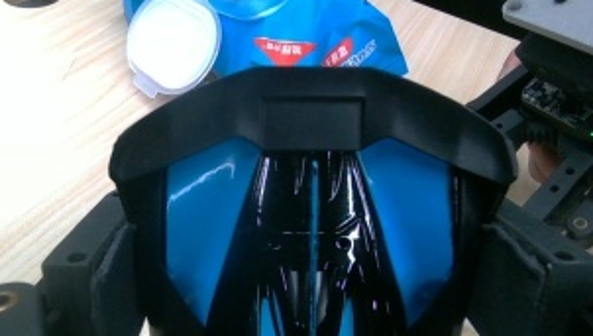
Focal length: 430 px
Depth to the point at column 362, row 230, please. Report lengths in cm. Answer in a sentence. In this image, the depth of the point at column 362, row 230 is roughly 7.3 cm.
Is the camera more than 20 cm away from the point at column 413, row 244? no
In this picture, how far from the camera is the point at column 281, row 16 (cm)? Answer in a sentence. The point at column 281, row 16 appears at a camera distance of 25.4 cm.
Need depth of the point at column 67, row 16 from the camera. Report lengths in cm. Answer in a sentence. The point at column 67, row 16 is at a depth of 34.0 cm.
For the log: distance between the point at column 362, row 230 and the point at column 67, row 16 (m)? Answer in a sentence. The point at column 67, row 16 lies at a distance from the point at column 362, row 230 of about 0.362 m.
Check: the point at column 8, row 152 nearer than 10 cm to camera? no
